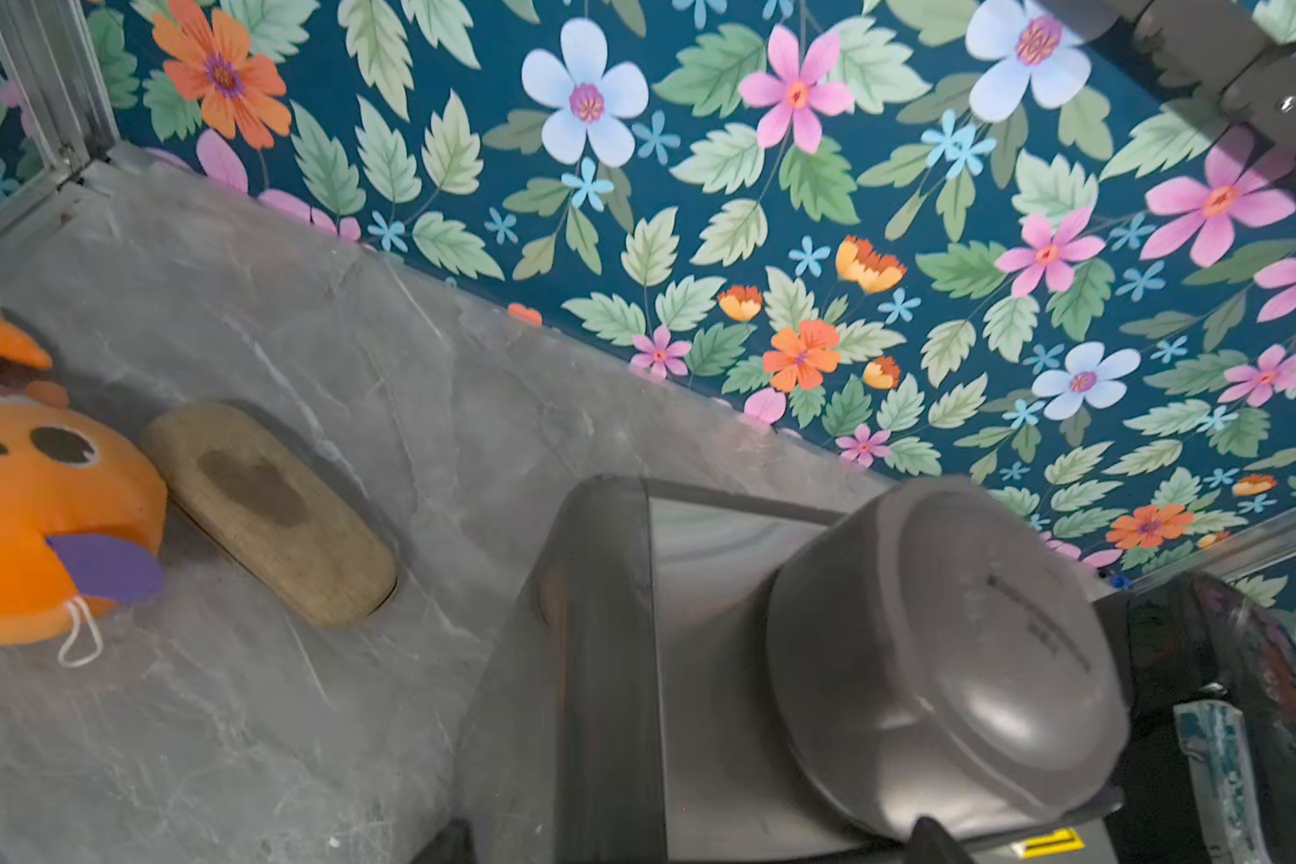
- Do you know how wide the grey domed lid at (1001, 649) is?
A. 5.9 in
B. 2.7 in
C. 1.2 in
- B. 2.7 in
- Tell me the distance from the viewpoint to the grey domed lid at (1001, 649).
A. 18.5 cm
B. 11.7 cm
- B. 11.7 cm
